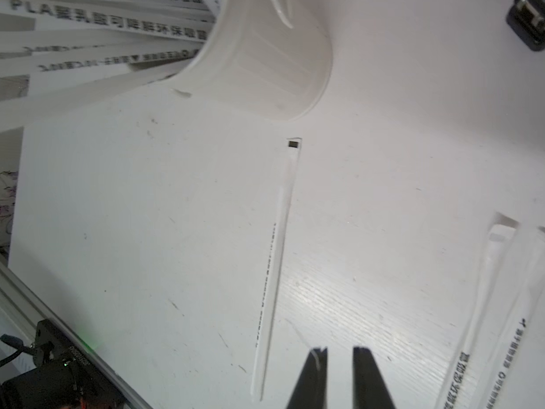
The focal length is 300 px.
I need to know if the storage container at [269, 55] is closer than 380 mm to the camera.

Yep

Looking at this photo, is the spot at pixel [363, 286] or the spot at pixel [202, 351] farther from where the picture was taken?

The spot at pixel [202, 351]

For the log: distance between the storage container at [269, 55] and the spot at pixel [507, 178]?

171 mm

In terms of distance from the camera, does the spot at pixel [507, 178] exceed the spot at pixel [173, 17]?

Nope

